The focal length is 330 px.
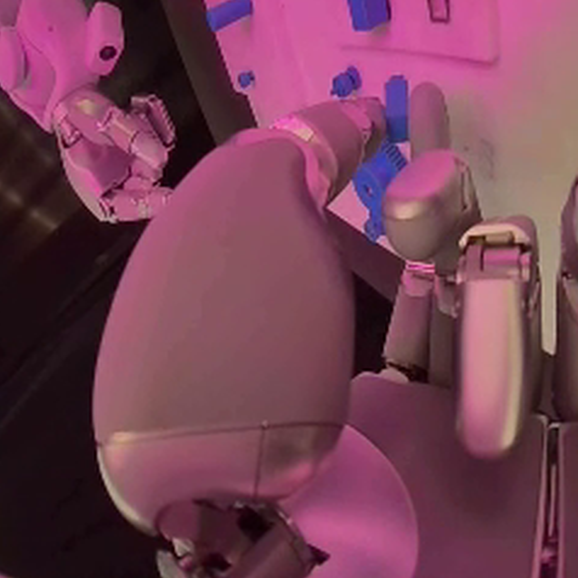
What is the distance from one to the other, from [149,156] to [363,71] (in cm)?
20.7

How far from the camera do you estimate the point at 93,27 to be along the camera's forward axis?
0.920 feet

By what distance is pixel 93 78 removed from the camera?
1.019 feet

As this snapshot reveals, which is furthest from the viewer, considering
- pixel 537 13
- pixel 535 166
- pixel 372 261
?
pixel 372 261

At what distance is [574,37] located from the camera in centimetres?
7.4

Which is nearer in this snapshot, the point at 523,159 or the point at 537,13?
the point at 537,13

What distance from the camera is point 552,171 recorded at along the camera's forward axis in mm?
117

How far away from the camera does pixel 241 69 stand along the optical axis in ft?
1.09

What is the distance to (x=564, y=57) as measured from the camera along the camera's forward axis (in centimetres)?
8.2

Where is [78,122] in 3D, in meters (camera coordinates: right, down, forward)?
(-0.221, -0.119, 0.292)

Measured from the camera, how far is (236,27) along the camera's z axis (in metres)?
0.29

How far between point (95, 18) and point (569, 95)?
41.1 centimetres

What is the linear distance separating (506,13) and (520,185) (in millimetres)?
75

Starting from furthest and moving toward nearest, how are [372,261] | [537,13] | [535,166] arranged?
[372,261] > [535,166] > [537,13]

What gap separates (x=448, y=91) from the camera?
0.14 m

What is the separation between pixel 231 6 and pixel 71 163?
21.5 cm

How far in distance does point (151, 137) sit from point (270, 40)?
0.449 ft

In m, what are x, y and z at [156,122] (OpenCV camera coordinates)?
(-0.157, -0.141, 0.349)

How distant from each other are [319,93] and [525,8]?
0.18 metres

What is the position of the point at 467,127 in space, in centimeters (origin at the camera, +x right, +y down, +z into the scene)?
(9.2, -6.6, 14.6)

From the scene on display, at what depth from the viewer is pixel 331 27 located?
18.7 cm

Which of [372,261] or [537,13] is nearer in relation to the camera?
[537,13]
